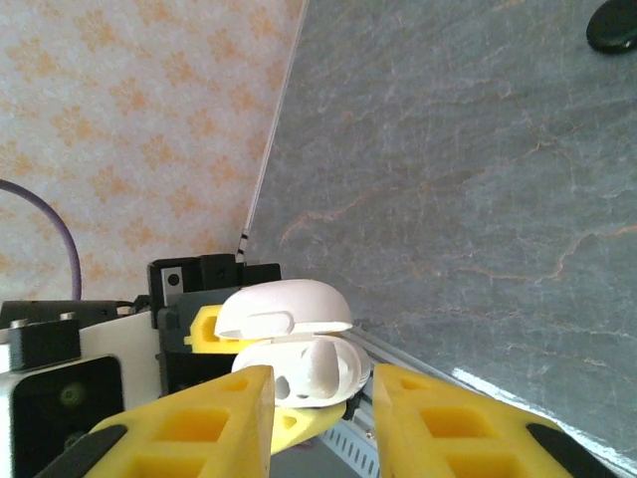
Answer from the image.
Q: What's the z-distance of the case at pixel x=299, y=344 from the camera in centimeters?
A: around 12.1 cm
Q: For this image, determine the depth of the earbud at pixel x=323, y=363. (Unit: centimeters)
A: around 11.9 cm
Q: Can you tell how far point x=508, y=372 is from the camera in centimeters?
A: around 35.1 cm
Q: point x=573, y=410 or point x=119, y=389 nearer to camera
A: point x=119, y=389
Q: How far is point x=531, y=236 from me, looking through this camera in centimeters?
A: around 35.3 cm
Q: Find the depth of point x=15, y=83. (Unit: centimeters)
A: around 51.4 cm
